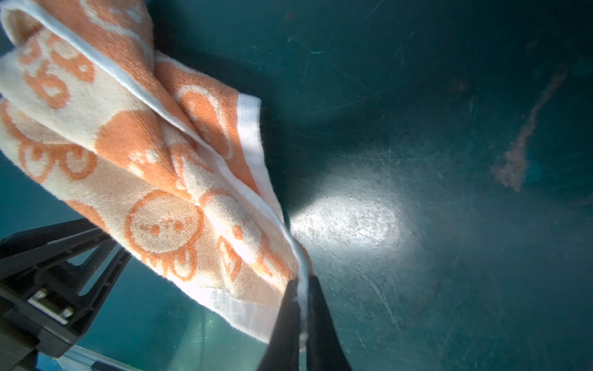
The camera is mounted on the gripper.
The range from the camera to pixel x=333, y=262 is 16.3 cm.
Of pixel x=132, y=139 and pixel x=157, y=36, the one in front from the camera's view is pixel x=132, y=139.
Pixel x=160, y=103 appears at a camera distance of 11.1 cm.
Looking through the camera, pixel x=308, y=208 is about 15.2 cm away.
Along the camera's viewing axis, pixel x=466, y=13 is 9.3 cm out.
Pixel x=132, y=139 and pixel x=333, y=262 sit about 15.0 cm from each other.
Relative to the camera, pixel x=370, y=117 sits at a depth of 11.9 cm.
